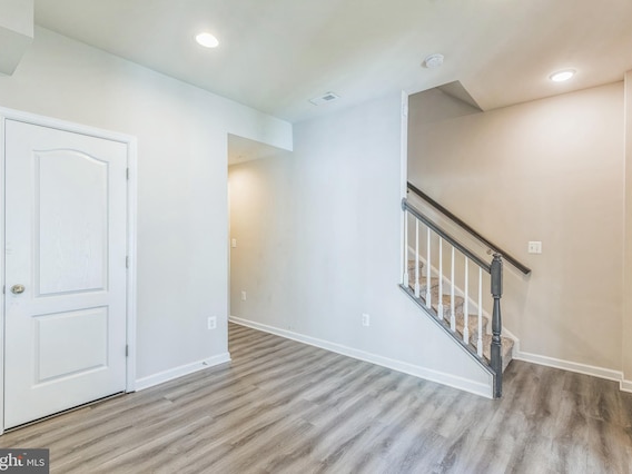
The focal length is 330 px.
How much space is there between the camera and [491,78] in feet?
9.27

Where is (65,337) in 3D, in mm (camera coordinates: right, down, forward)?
(-1805, 727, 2464)

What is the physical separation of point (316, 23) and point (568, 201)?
2.79 m

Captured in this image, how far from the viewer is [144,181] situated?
2.84 meters

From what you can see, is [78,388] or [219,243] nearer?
[78,388]

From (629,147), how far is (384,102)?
6.79 ft

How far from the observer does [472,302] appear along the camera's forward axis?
3633 millimetres

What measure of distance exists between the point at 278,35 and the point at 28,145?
6.05 ft

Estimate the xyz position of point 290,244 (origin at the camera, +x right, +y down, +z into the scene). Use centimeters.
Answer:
(-30, 9, 413)

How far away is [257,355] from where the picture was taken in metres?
3.60

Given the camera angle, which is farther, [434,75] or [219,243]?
[219,243]

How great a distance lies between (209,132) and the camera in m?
3.30

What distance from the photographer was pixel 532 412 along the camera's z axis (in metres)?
2.35

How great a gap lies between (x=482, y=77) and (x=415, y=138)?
140 centimetres

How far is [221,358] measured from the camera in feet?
11.2

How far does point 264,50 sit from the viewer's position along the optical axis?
2.52 m

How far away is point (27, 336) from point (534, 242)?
14.1 ft

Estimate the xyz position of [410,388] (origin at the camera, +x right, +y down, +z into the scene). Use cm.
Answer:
(80, 128, 278)

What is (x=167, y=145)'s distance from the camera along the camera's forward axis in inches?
118

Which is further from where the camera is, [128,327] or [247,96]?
[247,96]

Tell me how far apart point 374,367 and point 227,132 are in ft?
9.18
